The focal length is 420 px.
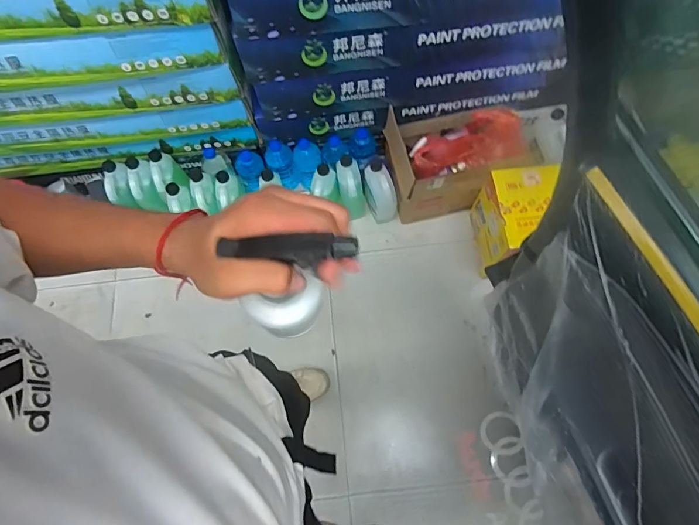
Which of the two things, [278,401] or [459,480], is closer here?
[278,401]

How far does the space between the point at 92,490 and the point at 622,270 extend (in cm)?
55.1

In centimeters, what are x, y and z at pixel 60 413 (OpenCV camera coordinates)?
(-14.6, 7.6, 20.9)

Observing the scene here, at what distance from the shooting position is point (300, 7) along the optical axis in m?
1.020

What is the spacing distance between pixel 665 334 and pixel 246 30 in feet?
3.585

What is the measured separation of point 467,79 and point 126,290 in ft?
4.598

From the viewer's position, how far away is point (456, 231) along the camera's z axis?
149.8 cm

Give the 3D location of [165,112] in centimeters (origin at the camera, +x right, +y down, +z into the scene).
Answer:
(-57.3, -46.7, 129.2)

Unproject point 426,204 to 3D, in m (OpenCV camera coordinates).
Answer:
(0.267, -0.202, 1.439)

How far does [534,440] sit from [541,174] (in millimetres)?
809

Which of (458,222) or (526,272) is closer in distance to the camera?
(526,272)

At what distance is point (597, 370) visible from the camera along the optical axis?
613mm

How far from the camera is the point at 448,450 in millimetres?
1299

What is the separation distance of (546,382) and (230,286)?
589mm

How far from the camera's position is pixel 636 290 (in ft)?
1.624

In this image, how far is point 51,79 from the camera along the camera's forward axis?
3.666 ft

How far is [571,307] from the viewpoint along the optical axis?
22.95 inches

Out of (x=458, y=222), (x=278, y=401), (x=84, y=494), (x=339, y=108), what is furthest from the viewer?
(x=458, y=222)

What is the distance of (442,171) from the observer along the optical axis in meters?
1.282

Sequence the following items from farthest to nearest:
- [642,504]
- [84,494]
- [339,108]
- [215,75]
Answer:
[339,108] → [215,75] → [642,504] → [84,494]

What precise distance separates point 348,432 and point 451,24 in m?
1.257

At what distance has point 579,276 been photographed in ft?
1.855

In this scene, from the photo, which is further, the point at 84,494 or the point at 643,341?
the point at 643,341
